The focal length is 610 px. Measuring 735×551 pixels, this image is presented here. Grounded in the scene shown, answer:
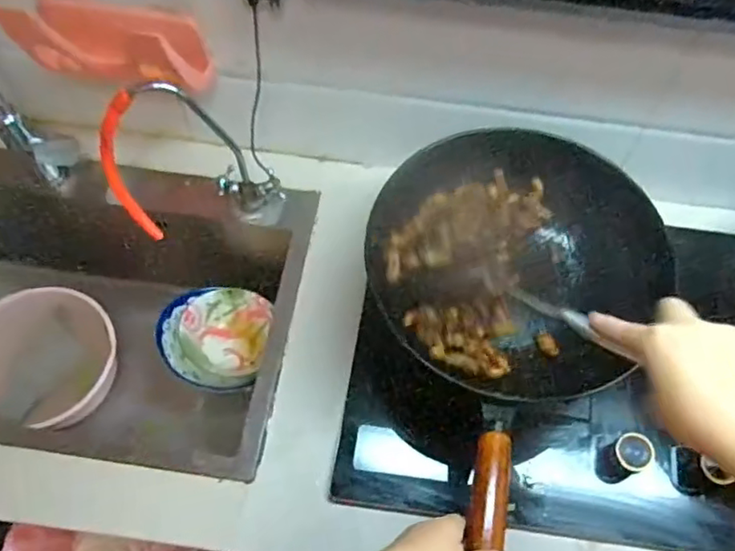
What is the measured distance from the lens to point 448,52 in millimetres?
859

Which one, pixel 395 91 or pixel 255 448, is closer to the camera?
pixel 255 448

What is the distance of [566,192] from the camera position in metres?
0.732

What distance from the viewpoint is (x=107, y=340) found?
3.212 feet

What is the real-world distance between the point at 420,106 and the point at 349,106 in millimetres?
104

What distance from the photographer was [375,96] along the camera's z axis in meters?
0.893

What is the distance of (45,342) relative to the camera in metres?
0.955

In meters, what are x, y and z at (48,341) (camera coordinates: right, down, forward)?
(-0.492, 0.106, 0.957)

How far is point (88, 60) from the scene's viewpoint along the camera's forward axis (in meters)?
0.770

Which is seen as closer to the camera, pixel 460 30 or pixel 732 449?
pixel 732 449

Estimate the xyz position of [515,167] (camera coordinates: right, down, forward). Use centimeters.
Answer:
(17.9, -12.6, 73.9)

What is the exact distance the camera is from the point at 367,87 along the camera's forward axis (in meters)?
0.882

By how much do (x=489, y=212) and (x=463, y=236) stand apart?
0.043 metres

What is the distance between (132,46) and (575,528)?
761 millimetres

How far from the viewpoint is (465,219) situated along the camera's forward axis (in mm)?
751

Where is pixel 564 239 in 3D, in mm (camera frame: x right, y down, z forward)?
(242, -42, 743)

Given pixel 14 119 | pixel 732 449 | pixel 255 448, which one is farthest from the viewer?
pixel 14 119

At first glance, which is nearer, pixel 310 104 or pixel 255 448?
pixel 255 448

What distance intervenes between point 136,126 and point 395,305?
524 mm

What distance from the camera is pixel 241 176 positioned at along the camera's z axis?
0.857 meters

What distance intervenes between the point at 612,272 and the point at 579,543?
32.2cm

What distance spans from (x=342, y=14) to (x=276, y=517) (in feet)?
2.052

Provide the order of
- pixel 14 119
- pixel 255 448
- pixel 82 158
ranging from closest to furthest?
pixel 255 448, pixel 14 119, pixel 82 158
